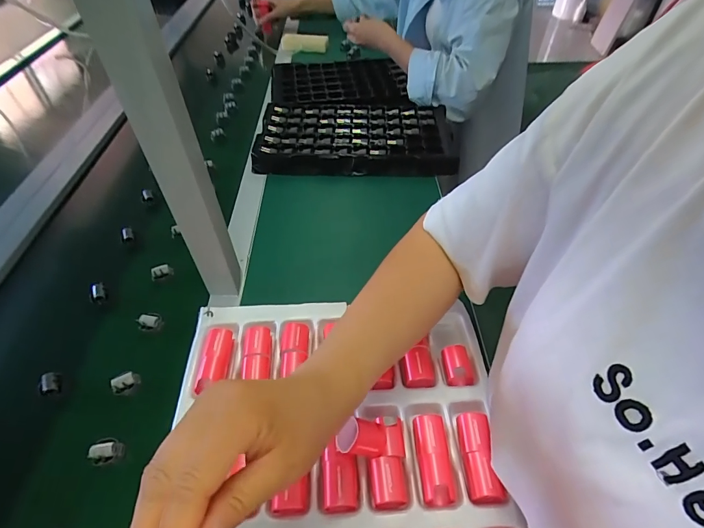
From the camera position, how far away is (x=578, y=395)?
8.81 inches

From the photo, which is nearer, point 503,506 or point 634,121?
point 634,121

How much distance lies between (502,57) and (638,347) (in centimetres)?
73.5

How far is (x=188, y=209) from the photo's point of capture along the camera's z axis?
40.3cm

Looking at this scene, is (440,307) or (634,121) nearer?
(634,121)

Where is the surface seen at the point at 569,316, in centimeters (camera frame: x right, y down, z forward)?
(13.2, 3.2, 23.7)

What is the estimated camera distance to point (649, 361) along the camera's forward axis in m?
0.203

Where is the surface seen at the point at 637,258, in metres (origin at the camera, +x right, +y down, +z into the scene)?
(0.154, -0.003, 0.211)

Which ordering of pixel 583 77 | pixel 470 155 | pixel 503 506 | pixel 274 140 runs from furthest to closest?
pixel 470 155 → pixel 274 140 → pixel 503 506 → pixel 583 77

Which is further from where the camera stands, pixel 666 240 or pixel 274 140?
pixel 274 140

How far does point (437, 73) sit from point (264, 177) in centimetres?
40.4

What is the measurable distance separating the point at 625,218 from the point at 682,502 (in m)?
0.140

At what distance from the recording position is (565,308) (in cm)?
24.2

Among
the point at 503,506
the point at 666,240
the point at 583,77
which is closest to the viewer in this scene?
the point at 666,240

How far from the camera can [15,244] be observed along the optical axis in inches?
21.89

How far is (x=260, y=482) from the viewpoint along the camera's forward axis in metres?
0.205

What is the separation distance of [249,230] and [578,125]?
0.613 metres

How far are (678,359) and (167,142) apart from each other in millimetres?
385

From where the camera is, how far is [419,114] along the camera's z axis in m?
0.772

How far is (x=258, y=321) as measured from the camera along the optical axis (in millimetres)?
464

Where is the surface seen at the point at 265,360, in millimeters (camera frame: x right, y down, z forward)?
(-94, 104, 421)

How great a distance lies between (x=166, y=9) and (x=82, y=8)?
2.010m

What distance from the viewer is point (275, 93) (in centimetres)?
92.7
